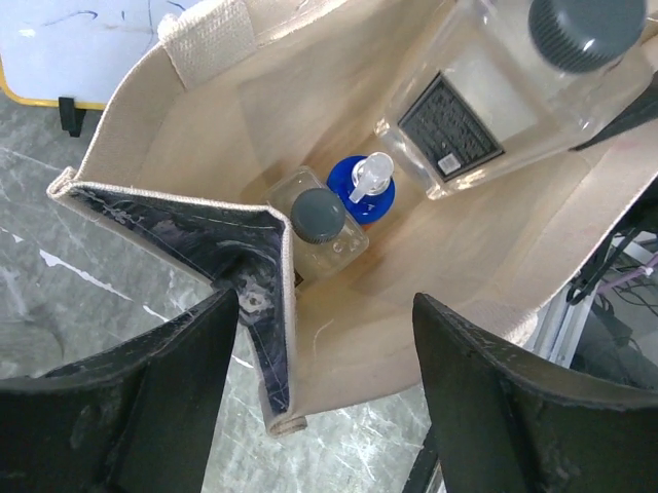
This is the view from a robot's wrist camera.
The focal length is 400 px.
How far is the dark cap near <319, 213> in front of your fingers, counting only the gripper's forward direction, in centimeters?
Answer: 10.2 cm.
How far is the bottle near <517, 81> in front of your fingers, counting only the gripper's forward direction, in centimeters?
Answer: 7.3 cm.
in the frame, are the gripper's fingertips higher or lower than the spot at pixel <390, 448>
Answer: Higher.
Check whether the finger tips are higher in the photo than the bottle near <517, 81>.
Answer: No.
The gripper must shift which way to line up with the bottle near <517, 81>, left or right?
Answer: Right.
